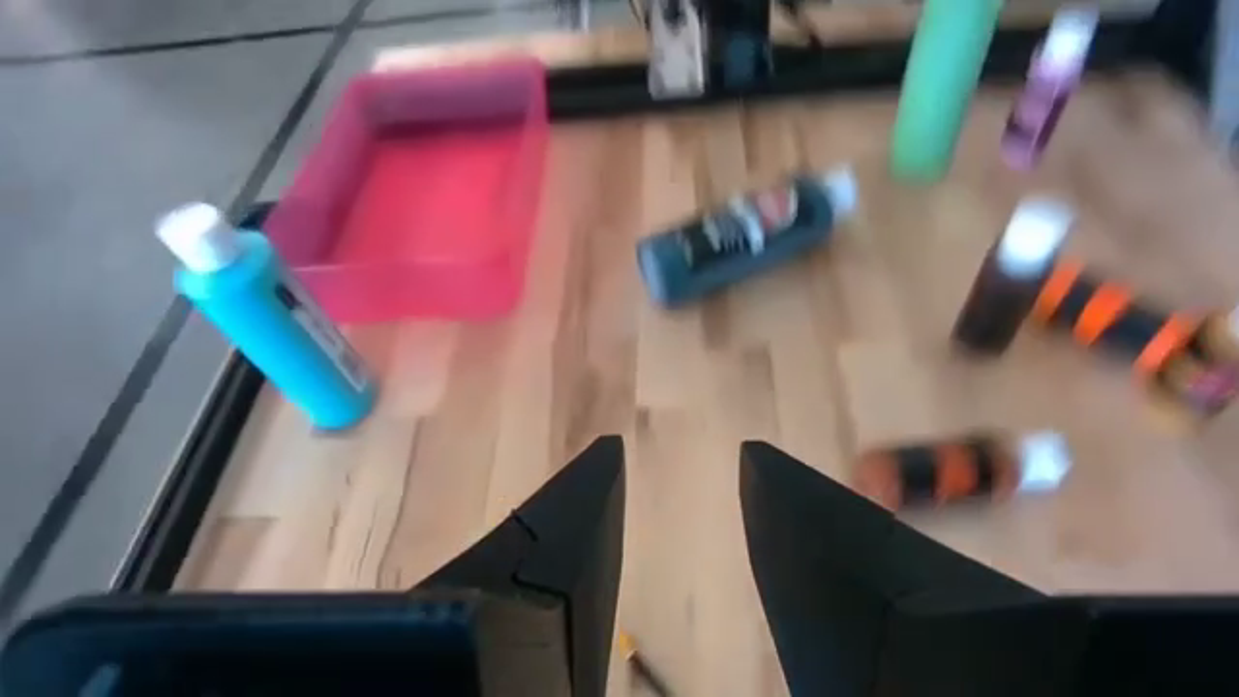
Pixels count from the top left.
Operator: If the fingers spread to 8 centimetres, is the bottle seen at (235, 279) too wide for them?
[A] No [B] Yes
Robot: A
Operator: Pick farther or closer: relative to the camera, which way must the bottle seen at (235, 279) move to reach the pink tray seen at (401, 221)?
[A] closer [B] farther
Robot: B
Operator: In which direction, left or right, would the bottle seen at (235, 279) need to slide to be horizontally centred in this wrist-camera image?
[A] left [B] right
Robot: B
